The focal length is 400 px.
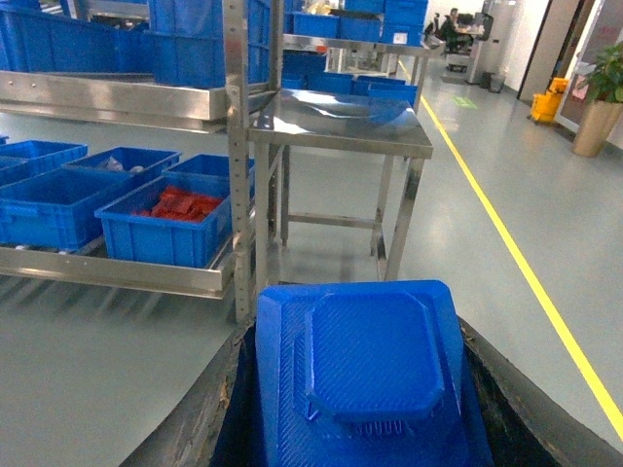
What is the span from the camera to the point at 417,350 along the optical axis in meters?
0.076

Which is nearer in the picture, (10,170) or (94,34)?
(94,34)

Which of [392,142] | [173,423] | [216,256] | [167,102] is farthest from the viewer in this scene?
[216,256]

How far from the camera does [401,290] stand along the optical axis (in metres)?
0.084

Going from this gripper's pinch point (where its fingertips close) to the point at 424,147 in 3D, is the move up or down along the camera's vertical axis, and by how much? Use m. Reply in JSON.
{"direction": "up", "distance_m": 0.301}

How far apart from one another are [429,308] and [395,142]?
1141mm

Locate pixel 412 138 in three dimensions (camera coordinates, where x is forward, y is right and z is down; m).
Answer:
(1.206, 0.277, -0.319)

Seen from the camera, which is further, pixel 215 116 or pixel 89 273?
pixel 89 273

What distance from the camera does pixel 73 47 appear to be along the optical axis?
119.5cm

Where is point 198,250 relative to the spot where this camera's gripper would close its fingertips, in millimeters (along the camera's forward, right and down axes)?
(1137, -396, 2)

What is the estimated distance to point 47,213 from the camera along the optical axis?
124.0cm

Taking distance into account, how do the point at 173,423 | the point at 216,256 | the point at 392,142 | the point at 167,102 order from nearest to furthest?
1. the point at 173,423
2. the point at 167,102
3. the point at 392,142
4. the point at 216,256

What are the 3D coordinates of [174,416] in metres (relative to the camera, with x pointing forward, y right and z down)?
(0.064, -0.024, 0.029)

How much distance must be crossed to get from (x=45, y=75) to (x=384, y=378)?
1218 mm

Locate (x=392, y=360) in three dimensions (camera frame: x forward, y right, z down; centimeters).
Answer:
(7.4, 1.3, 2.2)

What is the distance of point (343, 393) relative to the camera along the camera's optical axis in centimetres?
7.0

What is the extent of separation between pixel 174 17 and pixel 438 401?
1.587 meters

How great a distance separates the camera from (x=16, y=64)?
3.335 feet

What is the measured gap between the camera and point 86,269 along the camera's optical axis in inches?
49.77

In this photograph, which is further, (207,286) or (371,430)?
(207,286)

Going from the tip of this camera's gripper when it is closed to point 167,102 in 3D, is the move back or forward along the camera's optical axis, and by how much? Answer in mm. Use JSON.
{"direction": "forward", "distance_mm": 876}

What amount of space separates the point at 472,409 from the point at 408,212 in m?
1.232

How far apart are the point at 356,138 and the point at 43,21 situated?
2.978 ft

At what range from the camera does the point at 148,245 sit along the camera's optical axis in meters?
1.241

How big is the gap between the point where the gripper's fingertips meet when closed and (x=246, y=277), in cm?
136.2

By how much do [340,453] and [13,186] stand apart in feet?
5.618

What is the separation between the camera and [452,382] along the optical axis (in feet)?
0.253
